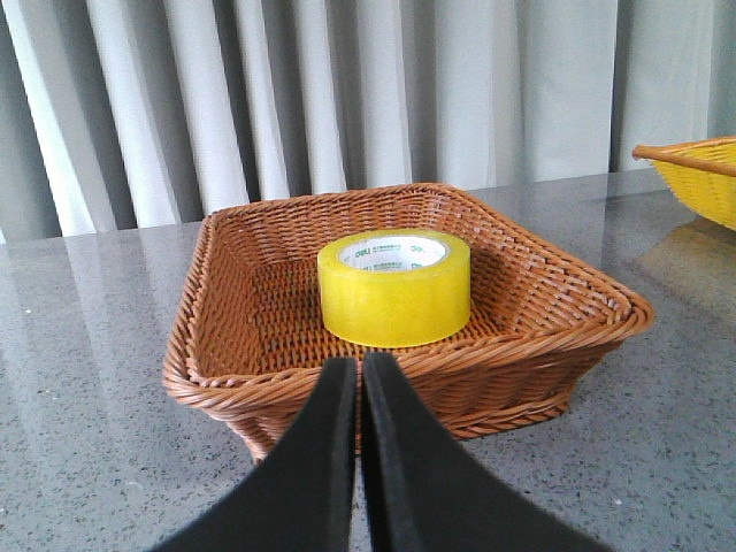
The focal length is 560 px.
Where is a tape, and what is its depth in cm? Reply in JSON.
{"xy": [393, 289], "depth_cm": 35.5}
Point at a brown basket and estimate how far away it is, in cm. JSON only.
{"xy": [229, 380], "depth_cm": 23.8}
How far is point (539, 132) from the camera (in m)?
0.78
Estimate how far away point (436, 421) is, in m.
0.08
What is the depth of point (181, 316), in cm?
31.0
